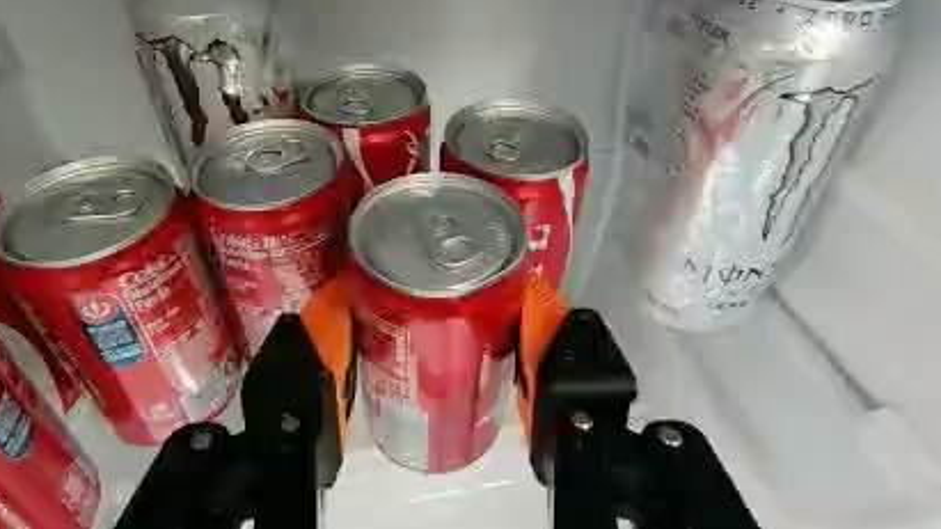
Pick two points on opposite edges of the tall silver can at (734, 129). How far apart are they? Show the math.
Physical size ≈ 6.3 cm
Opposite edges: (671, 94), (825, 180)
Size in the image = √((825 − 671)² + (180 − 94)²) = 176 px
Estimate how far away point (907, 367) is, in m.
0.21
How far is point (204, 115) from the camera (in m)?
0.22
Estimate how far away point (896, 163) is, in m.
0.20
